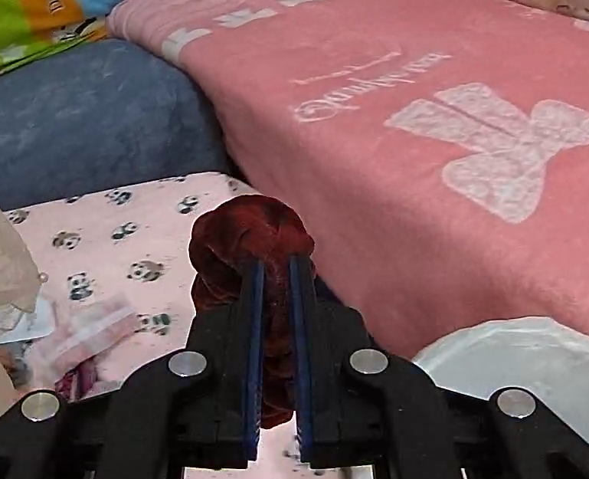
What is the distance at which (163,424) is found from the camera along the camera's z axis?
6.7 centimetres

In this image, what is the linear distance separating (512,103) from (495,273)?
0.943ft

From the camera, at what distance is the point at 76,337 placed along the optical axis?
1.231 ft

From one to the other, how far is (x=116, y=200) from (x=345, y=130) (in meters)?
0.289

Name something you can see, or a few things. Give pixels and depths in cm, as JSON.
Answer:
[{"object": "white lined bin", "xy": [567, 394], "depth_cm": 37.3}, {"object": "pink bed", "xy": [583, 237], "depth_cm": 39.9}, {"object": "scrunchie", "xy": [250, 233], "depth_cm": 13.2}]

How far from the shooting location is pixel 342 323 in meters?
0.099

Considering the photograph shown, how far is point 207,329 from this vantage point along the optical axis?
93mm

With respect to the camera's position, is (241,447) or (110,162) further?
(110,162)

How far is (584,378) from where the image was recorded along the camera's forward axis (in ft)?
1.156

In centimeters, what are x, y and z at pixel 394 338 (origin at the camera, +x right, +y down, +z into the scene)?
(12.1, 12.3, 56.8)

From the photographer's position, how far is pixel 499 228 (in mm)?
420

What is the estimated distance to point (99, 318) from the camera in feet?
1.282

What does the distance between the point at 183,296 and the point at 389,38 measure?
22.54 inches

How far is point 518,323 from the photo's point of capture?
36.2 centimetres

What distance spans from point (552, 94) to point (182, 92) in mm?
619

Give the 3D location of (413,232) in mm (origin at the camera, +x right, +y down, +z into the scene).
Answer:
(121, -5, 476)

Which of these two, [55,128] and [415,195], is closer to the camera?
[415,195]
